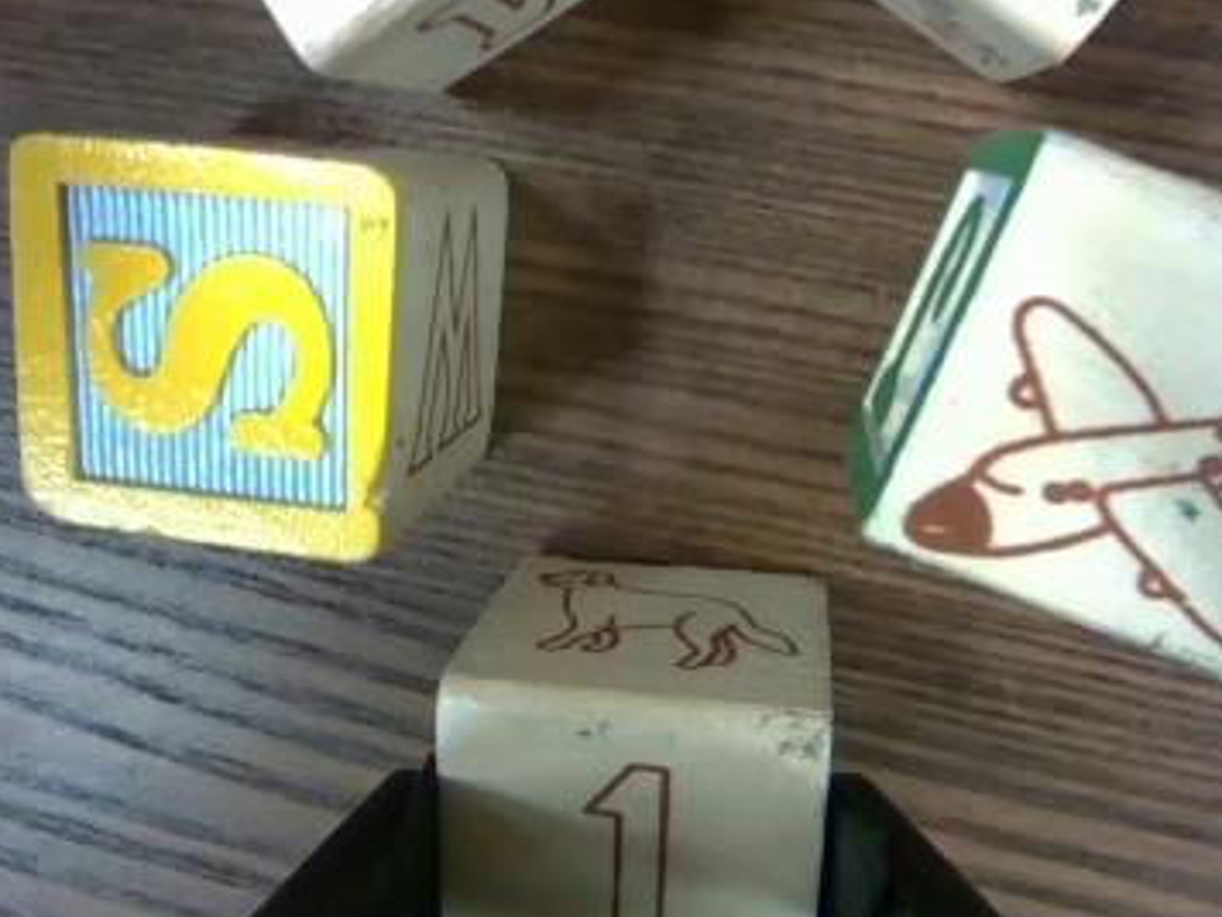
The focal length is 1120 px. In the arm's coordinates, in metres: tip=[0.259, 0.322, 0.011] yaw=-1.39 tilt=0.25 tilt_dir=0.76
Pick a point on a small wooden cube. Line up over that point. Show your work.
Small wooden cube: at (636, 678)
Going straight down, the gripper lands at: (629, 824)
Error right in the picture: about 0.002 m
Error up in the picture: about 0.015 m
Picture right, in the arm's axes = (cos(yaw), sin(yaw)) = (cos(-1.39), sin(-1.39)) = (0.180, -0.984)
Picture up, in the arm's axes = (-sin(yaw), cos(yaw)) = (0.984, 0.180)
Move = error right * picture right + error up * picture up = 0.002 * (0.180, -0.984) + 0.015 * (0.984, 0.180) = (0.015, 0.001) m
Target = tip + move = (0.259, 0.322) + (0.015, 0.001) = (0.274, 0.323) m
Length of the move = sqrt(0.015^2 + 0.001^2) = 0.015 m
Lined up to begin with (within 0.02 m)? 0.015 < 0.02, so yes
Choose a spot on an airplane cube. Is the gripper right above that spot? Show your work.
Airplane cube: at (1172, 379)
Going straight down, the gripper lands at: (629, 824)
Error right in the picture: about 0.036 m
Error up in the picture: about 0.041 m
Picture right, in the arm's axes = (cos(yaw), sin(yaw)) = (cos(-1.39), sin(-1.39)) = (0.180, -0.984)
Picture up, in the arm's axes = (-sin(yaw), cos(yaw)) = (0.984, 0.180)
Move = error right * picture right + error up * picture up = 0.036 * (0.180, -0.984) + 0.041 * (0.984, 0.180) = (0.047, -0.028) m
Target = tip + move = (0.259, 0.322) + (0.047, -0.028) = (0.306, 0.294) m
Length of the move = sqrt(0.047^2 + (-0.028)^2) = 0.055 m
Lined up (within 0.02 m)? 0.055 >= 0.02, so no
